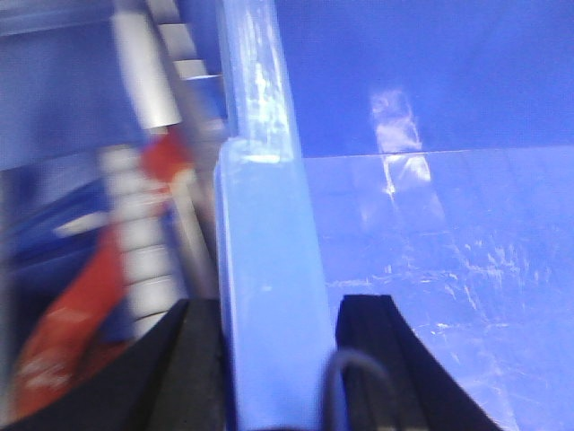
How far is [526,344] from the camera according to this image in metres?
0.279

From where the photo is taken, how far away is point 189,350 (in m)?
0.089

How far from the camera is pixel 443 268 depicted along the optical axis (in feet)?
0.964

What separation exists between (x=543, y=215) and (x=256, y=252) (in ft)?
0.937

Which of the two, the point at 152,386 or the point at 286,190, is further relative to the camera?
the point at 286,190

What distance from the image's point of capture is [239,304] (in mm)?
99

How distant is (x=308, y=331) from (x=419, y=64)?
0.208 metres

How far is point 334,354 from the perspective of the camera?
9.2 cm

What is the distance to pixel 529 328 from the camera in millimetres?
284

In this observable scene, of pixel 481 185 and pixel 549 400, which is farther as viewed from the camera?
pixel 481 185

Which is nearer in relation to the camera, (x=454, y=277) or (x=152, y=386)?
(x=152, y=386)

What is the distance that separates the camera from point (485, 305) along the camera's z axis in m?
0.286

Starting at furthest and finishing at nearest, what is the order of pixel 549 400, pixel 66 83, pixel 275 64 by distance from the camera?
pixel 66 83 > pixel 549 400 > pixel 275 64

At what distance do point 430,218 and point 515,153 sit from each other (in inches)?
3.61

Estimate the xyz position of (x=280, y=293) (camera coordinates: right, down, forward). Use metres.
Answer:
(0.001, 0.022, 0.103)

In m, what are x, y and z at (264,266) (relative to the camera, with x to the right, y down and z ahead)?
(-0.003, 0.017, 0.107)

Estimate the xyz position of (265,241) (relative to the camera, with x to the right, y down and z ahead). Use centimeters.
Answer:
(-0.3, 1.1, 11.2)

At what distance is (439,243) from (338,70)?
0.447ft

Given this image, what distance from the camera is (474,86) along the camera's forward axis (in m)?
0.282

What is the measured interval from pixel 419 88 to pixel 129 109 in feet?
1.115

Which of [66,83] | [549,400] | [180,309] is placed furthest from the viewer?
[66,83]

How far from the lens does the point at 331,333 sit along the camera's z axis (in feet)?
0.312

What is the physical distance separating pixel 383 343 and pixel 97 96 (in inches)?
20.07
